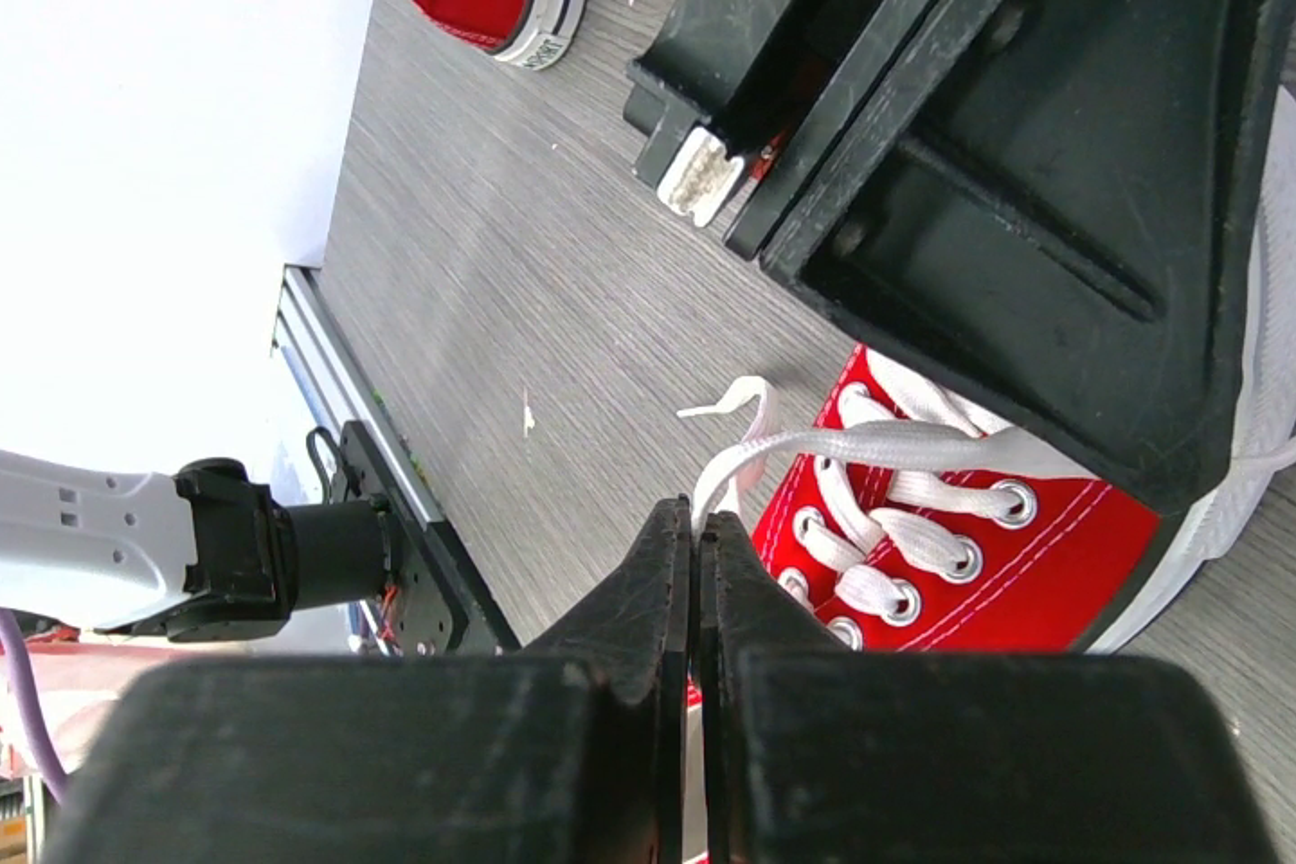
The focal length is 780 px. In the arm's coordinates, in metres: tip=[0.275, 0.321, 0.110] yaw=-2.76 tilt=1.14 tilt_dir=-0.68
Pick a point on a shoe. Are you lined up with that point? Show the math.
Shoe: at (940, 535)
Going straight down, the gripper lands at: (838, 512)
Error right in the image ≈ 0.025 m
Error up in the image ≈ -0.004 m
Image right, in the arm's axes = (cos(yaw), sin(yaw)) = (cos(-2.76), sin(-2.76)) = (-0.928, -0.372)
Image up, in the arm's axes = (-sin(yaw), cos(yaw)) = (0.372, -0.928)
Move = error right × image right + error up × image up = 0.025 × (-0.928, -0.372) + (-0.004) × (0.372, -0.928) = (-0.025, -0.006) m
New position = tip + move = (0.275, 0.321) + (-0.025, -0.006) = (0.250, 0.315) m
Distance to move = √((-0.025)² + (-0.006)²) = 0.026 m
Lined up (within 0.02 m)? 0.026 ≥ 0.02, so no
